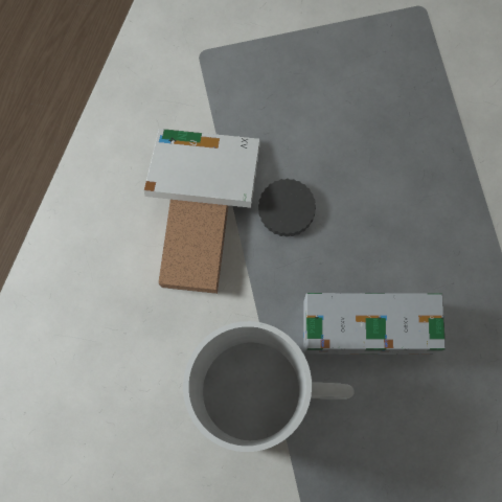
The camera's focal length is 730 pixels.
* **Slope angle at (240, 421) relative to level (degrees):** 0 degrees
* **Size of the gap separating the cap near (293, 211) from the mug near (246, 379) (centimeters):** 9 centimeters
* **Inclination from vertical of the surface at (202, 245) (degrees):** 90 degrees
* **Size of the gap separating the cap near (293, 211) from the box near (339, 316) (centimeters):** 6 centimeters
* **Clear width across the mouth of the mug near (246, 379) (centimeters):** 8 centimeters
